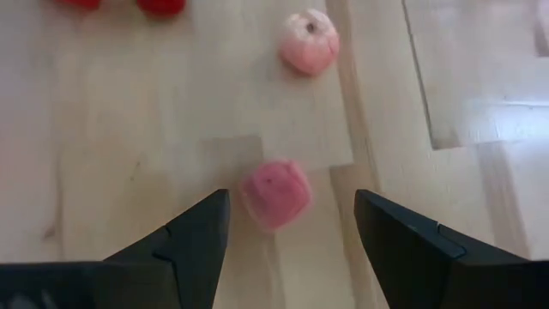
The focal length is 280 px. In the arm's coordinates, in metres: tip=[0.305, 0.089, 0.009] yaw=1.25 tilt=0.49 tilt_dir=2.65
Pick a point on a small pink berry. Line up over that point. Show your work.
Small pink berry: pixel (274, 195)
Going straight down, the gripper lands at: (299, 202)
Error right in the image ≈ -0.010 m
Error up in the image ≈ 0.003 m
Image right, in the arm's axes = (cos(yaw), sin(yaw)) = (cos(1.25), sin(1.25)) = (0.315, 0.949)
Image up, in the arm's axes = (-sin(yaw), cos(yaw)) = (-0.949, 0.315)
Move = error right × image right + error up × image up = -0.010 × (0.315, 0.949) + 0.003 × (-0.949, 0.315) = (-0.006, -0.009) m
New position = tip + move = (0.305, 0.089) + (-0.006, -0.009) = (0.299, 0.080) m
Length of the move = √((-0.006)² + (-0.009)²) = 0.011 m
Lined up already (within 0.02 m)? 0.011 < 0.02, so yes
